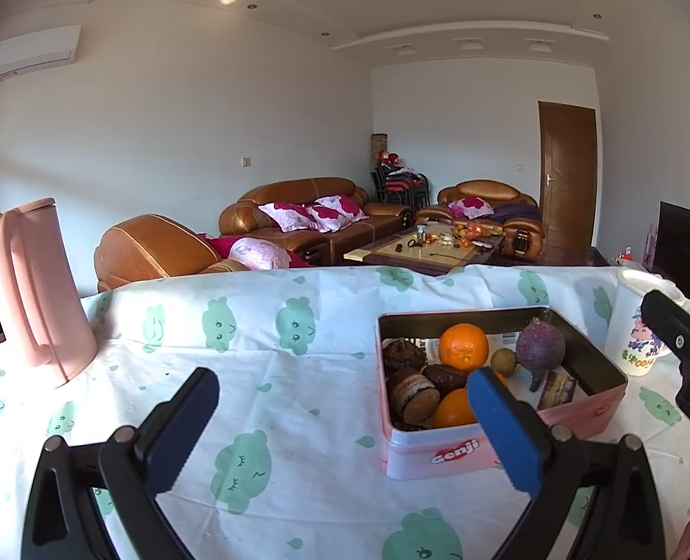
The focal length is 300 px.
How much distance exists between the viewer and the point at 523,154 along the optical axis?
3.37m

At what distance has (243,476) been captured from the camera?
16.1 cm

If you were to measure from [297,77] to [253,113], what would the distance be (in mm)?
879

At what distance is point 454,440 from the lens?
0.477ft

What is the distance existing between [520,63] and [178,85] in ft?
14.10

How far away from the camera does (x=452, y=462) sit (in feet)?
0.50

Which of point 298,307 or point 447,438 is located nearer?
point 447,438

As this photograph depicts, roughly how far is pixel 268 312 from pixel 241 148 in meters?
2.78

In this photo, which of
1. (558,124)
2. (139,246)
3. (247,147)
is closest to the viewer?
(139,246)

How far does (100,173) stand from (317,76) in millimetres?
2857

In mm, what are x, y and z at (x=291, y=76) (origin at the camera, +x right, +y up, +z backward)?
(-611, 2380, -2872)

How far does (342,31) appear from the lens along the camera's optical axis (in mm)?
2801

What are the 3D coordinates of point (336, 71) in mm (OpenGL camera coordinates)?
(-111, 2926, -3451)

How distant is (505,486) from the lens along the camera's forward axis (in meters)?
0.14

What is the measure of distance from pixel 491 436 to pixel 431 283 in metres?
0.26

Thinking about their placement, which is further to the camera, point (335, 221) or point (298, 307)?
point (335, 221)

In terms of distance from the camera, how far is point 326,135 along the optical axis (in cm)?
354.6

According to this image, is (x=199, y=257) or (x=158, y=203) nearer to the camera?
(x=199, y=257)

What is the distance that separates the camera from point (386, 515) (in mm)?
134

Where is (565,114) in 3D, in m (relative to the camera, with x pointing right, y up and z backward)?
(3.077, 2.329, -2.823)

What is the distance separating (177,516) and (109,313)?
0.33m

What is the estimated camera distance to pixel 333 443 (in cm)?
19.4

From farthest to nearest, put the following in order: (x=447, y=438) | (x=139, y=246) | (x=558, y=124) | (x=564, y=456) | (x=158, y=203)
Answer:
(x=558, y=124) → (x=158, y=203) → (x=139, y=246) → (x=447, y=438) → (x=564, y=456)
